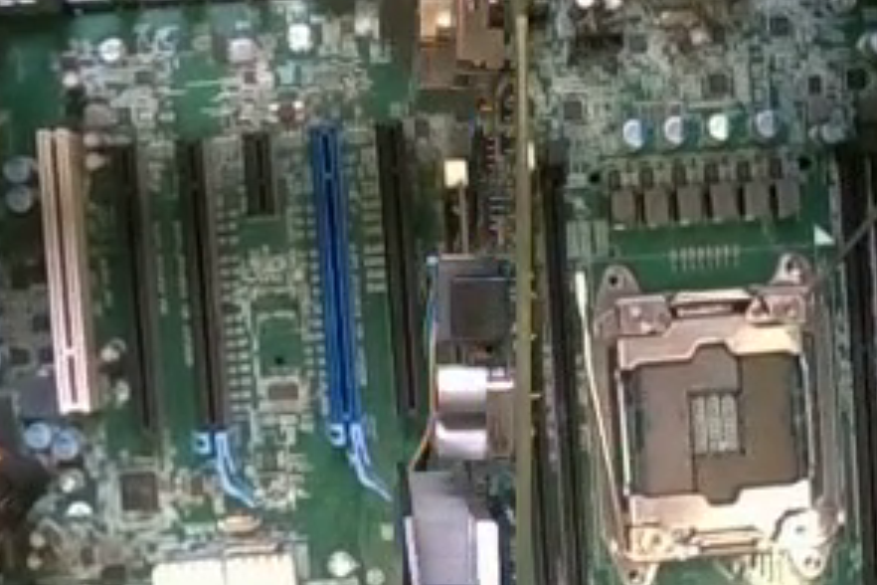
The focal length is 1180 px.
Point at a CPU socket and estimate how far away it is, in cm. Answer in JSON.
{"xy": [714, 407], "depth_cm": 36.8}
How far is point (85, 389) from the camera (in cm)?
35.3
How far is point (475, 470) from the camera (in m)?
0.157
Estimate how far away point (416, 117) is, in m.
0.364
